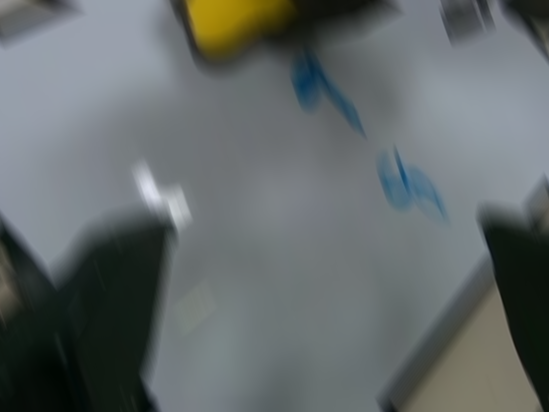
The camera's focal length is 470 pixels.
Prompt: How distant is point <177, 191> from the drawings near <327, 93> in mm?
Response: About 75 mm, straight-line.

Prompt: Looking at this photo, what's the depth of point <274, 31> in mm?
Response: Roughly 180 mm.

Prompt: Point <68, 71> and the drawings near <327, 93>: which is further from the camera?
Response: Looks like the drawings near <327, 93>.

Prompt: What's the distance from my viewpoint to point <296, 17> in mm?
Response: 171 mm or so.

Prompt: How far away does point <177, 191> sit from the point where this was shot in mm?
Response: Roughly 156 mm.

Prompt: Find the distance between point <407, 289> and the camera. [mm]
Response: Approximately 178 mm.

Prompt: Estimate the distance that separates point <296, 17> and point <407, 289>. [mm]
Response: I get 111 mm.

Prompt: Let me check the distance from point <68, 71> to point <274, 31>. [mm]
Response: It comes to 76 mm.

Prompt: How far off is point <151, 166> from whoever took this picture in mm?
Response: About 156 mm.

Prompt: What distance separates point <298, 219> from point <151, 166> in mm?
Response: Somewhere around 54 mm.

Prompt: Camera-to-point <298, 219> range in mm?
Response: 170 mm, roughly.

